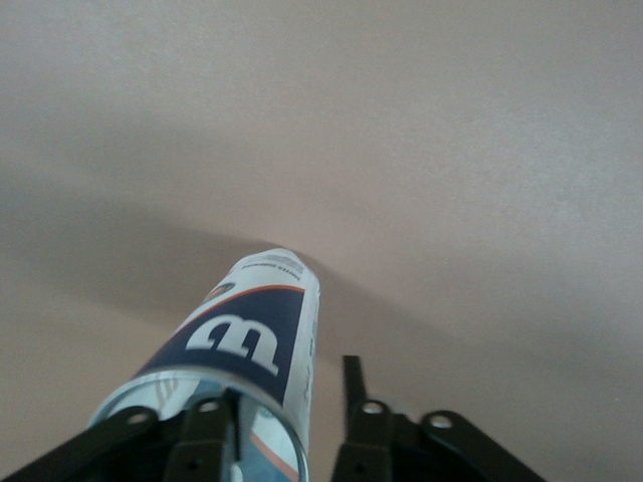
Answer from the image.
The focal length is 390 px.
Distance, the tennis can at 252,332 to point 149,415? About 51 millimetres
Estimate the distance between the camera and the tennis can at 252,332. About 157 millimetres
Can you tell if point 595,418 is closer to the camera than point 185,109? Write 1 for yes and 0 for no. 0
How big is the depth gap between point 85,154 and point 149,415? About 195 millimetres
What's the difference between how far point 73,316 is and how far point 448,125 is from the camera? About 48 millimetres
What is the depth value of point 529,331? About 330 millimetres
